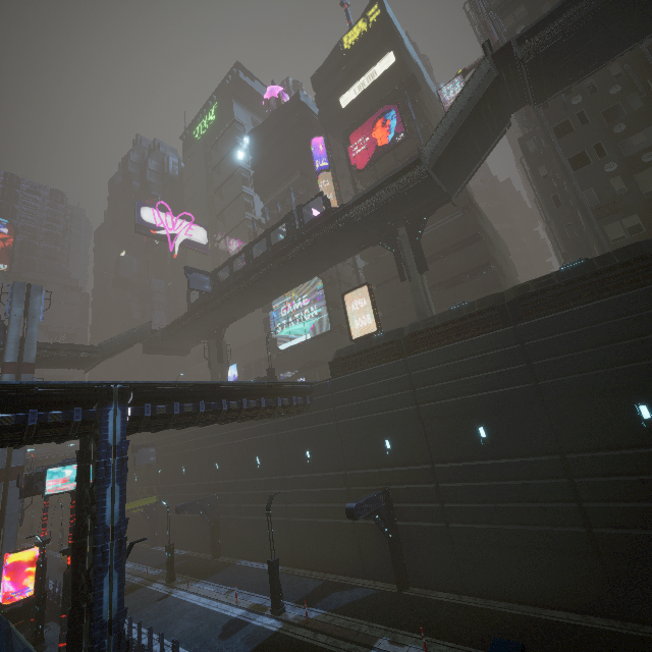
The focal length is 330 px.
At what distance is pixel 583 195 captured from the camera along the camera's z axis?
902 inches

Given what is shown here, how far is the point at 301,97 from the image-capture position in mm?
46375

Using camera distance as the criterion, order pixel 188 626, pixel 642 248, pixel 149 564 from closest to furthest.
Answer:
pixel 642 248
pixel 188 626
pixel 149 564

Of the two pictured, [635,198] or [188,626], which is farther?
[635,198]

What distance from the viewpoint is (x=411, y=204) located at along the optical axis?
23.9 meters

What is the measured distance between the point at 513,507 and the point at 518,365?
21.4ft

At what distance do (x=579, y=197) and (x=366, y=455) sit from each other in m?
23.3

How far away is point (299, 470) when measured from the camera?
23812mm

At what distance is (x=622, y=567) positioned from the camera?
12.6 meters

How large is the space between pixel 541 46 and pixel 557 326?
15.5 meters

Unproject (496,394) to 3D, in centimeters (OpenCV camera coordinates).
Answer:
(837, 337, 1598)

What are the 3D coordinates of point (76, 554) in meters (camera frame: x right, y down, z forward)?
(-10.32, 9.48, 13.51)

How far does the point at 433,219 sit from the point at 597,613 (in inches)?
1133

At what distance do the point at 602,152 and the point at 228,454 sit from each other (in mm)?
37261

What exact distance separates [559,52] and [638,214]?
1105 cm

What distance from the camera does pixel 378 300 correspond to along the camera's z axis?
33656 millimetres

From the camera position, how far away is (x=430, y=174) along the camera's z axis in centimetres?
2067

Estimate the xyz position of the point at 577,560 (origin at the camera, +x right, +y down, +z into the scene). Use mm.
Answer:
(10393, 9719, 13492)

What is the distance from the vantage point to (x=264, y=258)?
30438 mm

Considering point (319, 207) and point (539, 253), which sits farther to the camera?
point (539, 253)

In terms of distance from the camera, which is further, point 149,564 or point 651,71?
point 149,564

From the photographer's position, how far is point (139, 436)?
136 ft

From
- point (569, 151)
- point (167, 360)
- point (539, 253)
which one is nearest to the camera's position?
point (569, 151)
